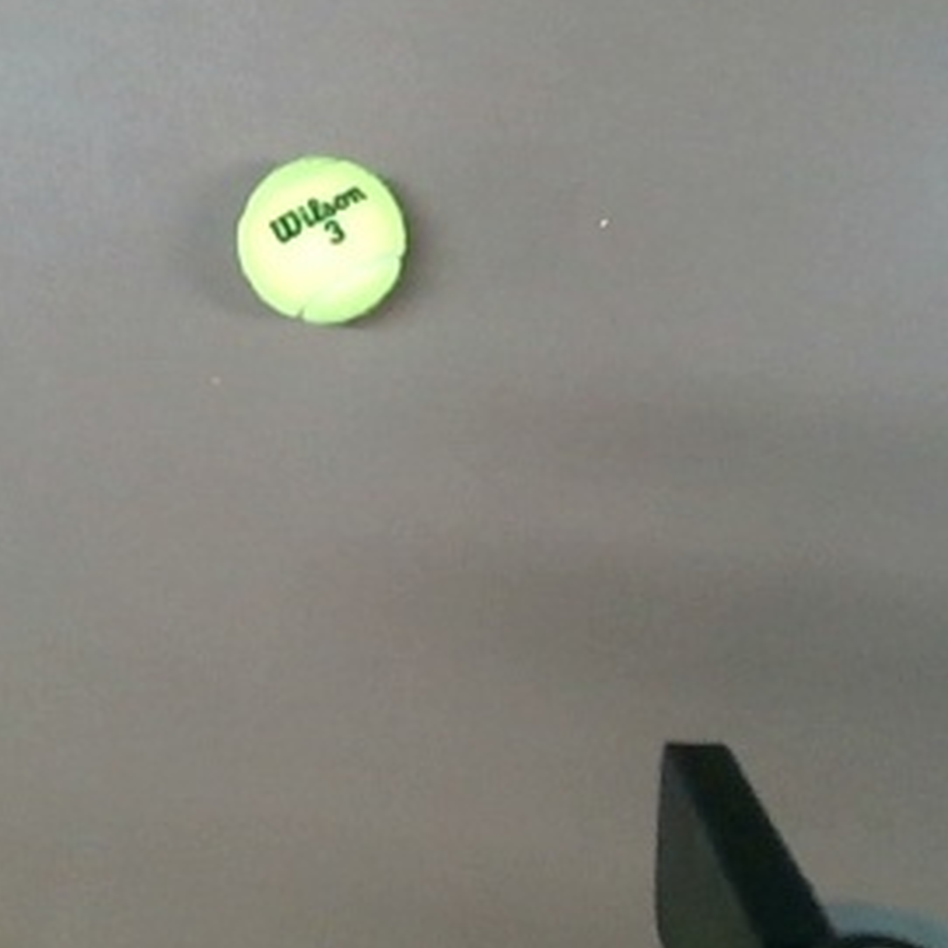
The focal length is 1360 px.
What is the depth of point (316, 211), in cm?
53.7
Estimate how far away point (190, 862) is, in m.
0.614
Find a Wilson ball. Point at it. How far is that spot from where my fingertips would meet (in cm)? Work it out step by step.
Where the fingertips would meet: at (261, 818), depth ≈ 16.4 cm
Wilson ball: at (320, 236), depth ≈ 53.6 cm
Forward = object depth - fingertip depth = 53.6 - 16.4 = 37.2 cm
Right of the fingertips ≈ 0.0 cm
Down from the fingertips ≈ -9.0 cm
Straight-line distance = sqrt(forward^2 + right^2 + down^2) = sqrt(37.2^2 + 0.0^2 + (-9.0)^2) = 38.3 cm
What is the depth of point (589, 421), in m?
0.600
